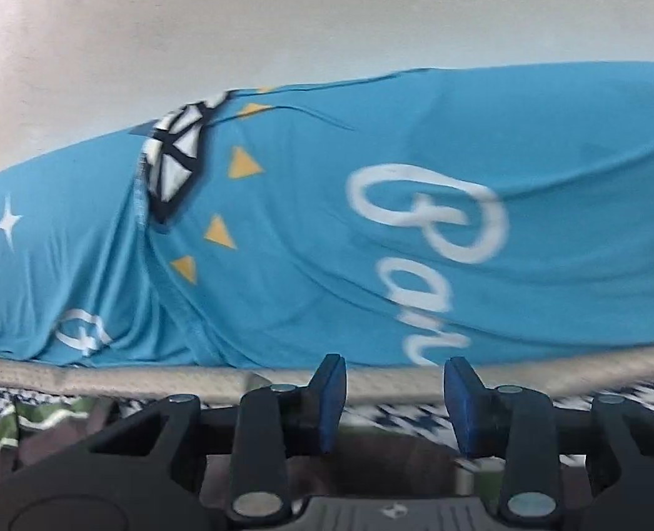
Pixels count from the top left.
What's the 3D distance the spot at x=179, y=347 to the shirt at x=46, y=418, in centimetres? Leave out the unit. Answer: 12.6
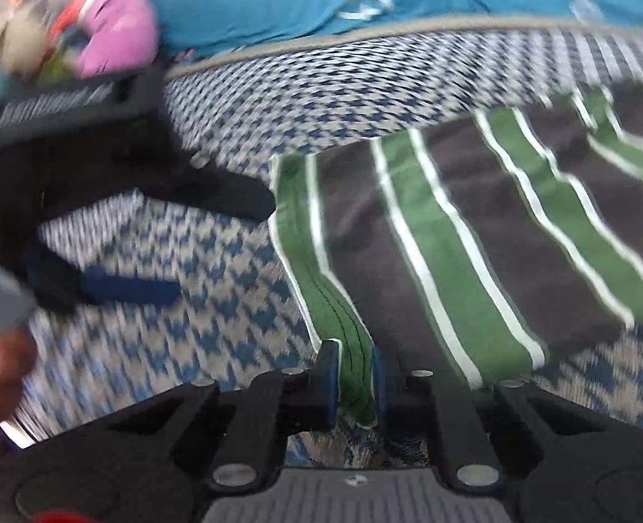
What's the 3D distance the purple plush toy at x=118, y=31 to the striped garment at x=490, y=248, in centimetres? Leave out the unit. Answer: 59.8
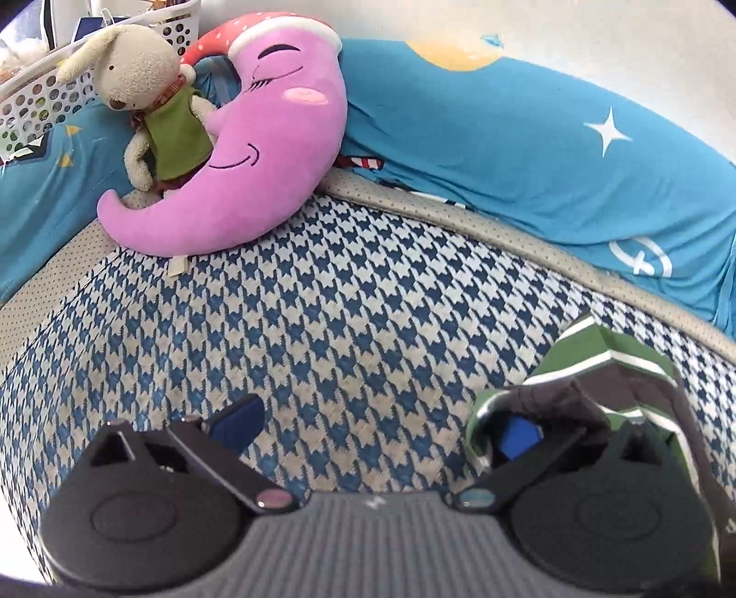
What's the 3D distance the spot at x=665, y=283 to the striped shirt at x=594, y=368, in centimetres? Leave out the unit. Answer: 17.5
